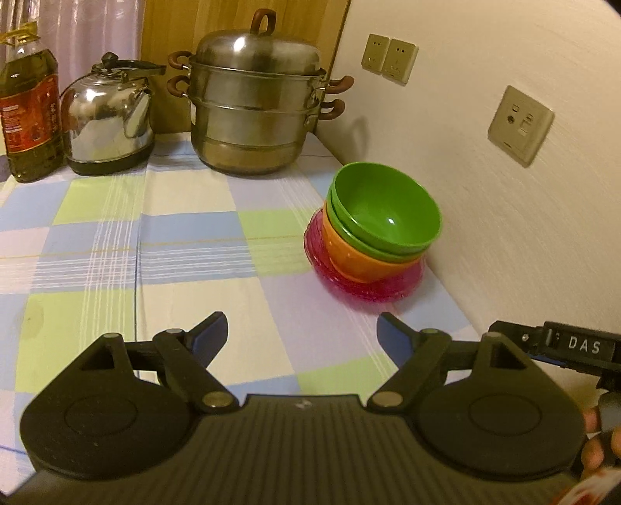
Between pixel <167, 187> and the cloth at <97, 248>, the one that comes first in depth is the cloth at <97, 248>.
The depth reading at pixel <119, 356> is 7.1 centimetres.
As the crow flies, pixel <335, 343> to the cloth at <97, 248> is 36.9 centimetres.
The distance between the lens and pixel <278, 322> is 34.1 centimetres.
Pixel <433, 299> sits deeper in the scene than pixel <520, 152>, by 12.3 centimetres.
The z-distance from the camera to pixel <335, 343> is 33.3 centimetres.
